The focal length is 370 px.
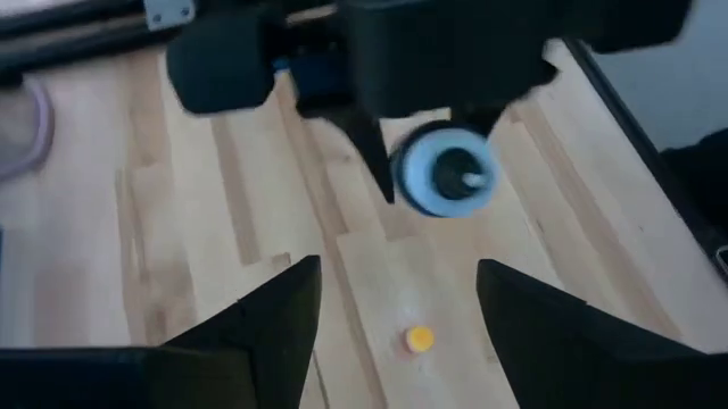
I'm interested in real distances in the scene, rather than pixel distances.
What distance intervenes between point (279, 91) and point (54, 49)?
244 mm

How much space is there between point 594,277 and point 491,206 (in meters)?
0.108

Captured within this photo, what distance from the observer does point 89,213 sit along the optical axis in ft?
1.123

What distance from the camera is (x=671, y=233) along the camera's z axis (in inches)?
13.38

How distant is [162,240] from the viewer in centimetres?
33.4

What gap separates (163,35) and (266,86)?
0.367 m

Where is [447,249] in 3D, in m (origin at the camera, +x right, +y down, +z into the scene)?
(0.073, 0.038, 0.334)

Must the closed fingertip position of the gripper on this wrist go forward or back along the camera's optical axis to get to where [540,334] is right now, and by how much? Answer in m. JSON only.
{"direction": "back", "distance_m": 0.035}

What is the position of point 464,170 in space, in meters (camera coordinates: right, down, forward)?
(0.027, -0.010, 0.104)

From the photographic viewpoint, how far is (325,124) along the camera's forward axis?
1.246 ft

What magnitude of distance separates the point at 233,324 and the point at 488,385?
0.936 ft

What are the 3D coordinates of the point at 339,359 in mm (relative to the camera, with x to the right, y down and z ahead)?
(-23, 124, 300)

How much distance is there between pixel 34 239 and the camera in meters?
0.333

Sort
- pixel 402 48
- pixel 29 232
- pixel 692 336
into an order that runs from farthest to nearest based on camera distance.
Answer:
pixel 29 232
pixel 692 336
pixel 402 48

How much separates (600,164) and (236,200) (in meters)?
0.359

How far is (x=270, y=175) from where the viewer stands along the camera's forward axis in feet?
1.174

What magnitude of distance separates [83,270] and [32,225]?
0.072 m

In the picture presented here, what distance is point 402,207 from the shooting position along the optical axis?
34.8 cm

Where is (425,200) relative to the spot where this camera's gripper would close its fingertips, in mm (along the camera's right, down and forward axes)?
(7, -21, 1)

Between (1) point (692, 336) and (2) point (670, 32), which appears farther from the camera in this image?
(1) point (692, 336)

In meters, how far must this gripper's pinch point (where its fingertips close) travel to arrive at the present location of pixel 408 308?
0.217

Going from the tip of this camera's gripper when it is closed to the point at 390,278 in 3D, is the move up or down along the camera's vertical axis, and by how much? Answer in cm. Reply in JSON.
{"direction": "down", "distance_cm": 4.3}

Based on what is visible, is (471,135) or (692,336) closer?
(471,135)

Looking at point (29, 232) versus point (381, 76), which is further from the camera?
point (29, 232)

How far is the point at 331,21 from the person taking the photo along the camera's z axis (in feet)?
0.461

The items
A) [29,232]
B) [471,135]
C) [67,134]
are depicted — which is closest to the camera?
[471,135]

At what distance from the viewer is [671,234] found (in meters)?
0.339
